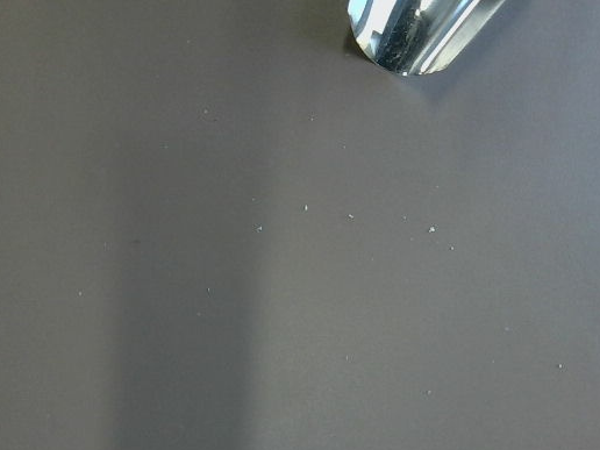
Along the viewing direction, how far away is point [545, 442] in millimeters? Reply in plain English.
Depth: 342 millimetres.

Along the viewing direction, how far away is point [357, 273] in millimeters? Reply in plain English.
Depth: 341 millimetres.

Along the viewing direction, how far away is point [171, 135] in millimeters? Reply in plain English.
Depth: 341 millimetres.

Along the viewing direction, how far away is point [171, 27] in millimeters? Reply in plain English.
Depth: 336 millimetres.

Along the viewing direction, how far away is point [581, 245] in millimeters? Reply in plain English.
Depth: 332 millimetres.

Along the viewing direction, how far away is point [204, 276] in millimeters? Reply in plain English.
Depth: 347 millimetres.

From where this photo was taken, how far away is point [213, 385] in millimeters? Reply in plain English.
351 millimetres.

